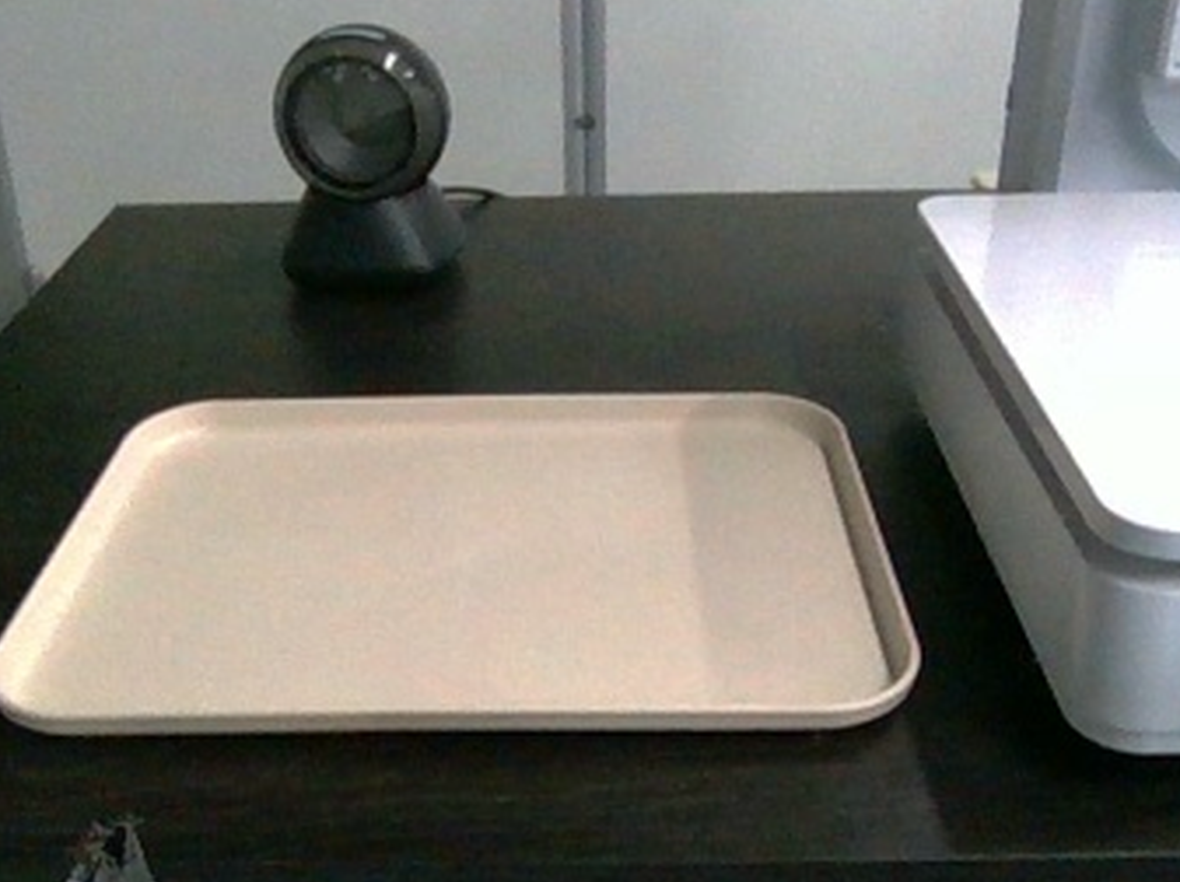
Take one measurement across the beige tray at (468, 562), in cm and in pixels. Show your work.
Physical span ≈ 29.7 cm
Endpoints: (42, 567), (882, 559)
Span in pixels = √((882 − 42)² + (567 − 559)²) = 840 px
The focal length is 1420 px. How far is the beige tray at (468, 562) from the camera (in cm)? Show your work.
Distance from the camera = focal length × physical span ÷ span in pixels = 1420 × 29.7 ÷ 840 = 50.2 cm
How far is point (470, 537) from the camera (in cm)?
53.4
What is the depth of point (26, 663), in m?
0.464
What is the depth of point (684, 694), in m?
0.448
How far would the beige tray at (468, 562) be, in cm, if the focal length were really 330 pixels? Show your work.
Distance from the camera = focal length × physical span ÷ span in pixels = 330 × 29.7 ÷ 840 = 11.7 cm
